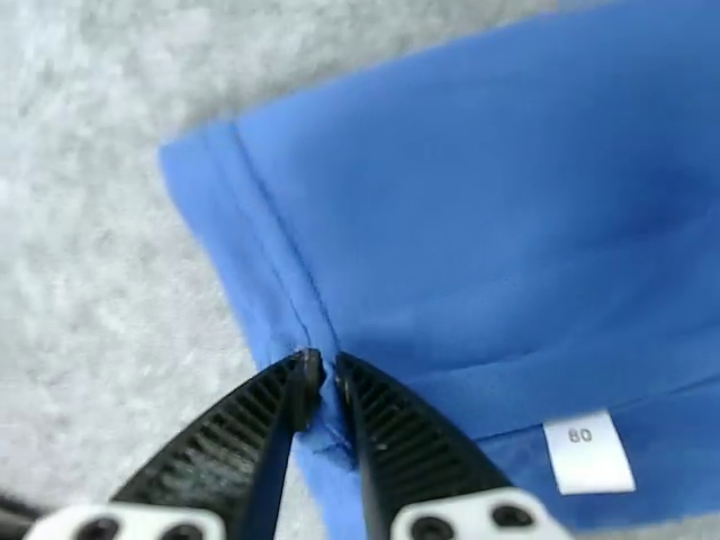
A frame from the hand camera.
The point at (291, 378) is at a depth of 11 cm.
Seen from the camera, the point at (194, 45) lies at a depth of 12 cm.
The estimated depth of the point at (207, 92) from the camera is 13 cm.
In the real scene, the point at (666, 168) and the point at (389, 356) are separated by 8 cm, point to point.
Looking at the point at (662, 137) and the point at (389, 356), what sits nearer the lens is the point at (662, 137).
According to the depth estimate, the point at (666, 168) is 12 cm from the camera.
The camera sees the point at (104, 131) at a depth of 13 cm.
